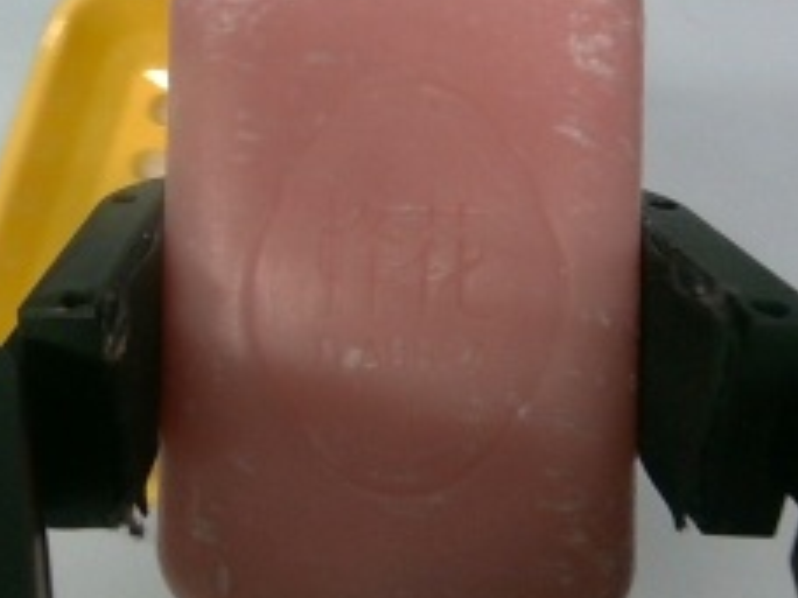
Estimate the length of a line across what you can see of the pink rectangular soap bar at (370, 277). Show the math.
Real size ≈ 4.6 cm
Endpoints: (165, 275), (634, 281)
Apparent size = √((634 - 165)² + (281 - 275)²) = 469 px
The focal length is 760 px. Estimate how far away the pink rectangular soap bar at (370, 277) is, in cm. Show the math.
Distance from the camera = focal length × real size / apparent size = 760 × 4.6 / 469 = 7.5 cm
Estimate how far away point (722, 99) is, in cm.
22.4
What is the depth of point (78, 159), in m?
0.21
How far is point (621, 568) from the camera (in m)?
0.07
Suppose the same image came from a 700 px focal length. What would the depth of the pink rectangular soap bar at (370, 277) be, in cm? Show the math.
Distance from the camera = focal length × real size / apparent size = 700 × 4.6 / 469 = 6.9 cm
